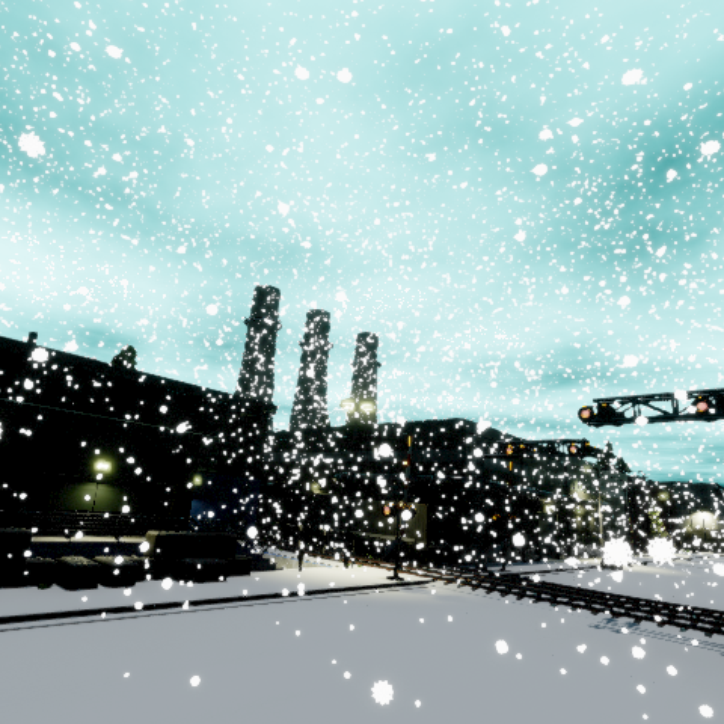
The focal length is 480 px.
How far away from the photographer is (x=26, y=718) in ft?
24.5

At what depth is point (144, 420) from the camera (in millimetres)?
30281

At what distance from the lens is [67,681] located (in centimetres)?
907

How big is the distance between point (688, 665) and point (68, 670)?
1700 cm

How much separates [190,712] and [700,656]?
1640 cm

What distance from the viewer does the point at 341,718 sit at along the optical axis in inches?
343

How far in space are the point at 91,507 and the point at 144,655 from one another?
11.1 metres

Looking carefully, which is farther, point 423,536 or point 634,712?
point 423,536

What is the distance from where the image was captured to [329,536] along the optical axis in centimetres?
3795

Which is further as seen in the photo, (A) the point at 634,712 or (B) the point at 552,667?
(B) the point at 552,667

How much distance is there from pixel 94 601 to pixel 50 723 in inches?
318

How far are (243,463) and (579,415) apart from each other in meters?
23.6

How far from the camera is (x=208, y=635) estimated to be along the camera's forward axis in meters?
13.0

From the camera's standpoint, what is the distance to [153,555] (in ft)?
61.9

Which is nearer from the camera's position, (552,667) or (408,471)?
(552,667)

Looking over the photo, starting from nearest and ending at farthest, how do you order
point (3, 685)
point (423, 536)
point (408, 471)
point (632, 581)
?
point (3, 685) → point (408, 471) → point (423, 536) → point (632, 581)

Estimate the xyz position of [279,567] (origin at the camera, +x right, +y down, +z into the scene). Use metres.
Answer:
(-4.36, 10.94, 24.62)

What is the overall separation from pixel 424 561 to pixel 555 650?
58.7 ft

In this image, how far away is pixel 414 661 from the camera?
41.2 feet

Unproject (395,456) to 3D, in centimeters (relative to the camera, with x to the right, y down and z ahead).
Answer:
(280, 850, 4182)

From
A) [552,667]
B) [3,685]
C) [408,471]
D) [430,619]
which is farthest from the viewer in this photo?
[408,471]

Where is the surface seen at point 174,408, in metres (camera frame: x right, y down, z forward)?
(-12.82, 3.36, 31.95)

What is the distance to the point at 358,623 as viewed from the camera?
52.6 feet
